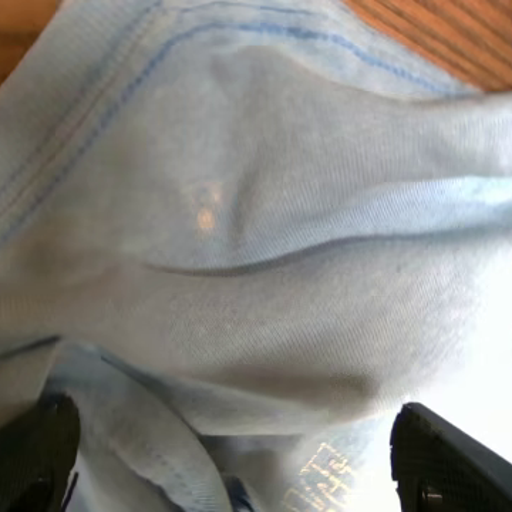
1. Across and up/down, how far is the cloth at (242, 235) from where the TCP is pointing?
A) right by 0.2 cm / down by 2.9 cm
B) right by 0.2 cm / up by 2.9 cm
B) right by 0.2 cm / up by 2.9 cm
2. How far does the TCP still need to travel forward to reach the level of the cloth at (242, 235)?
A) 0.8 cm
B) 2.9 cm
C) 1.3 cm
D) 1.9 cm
B) 2.9 cm
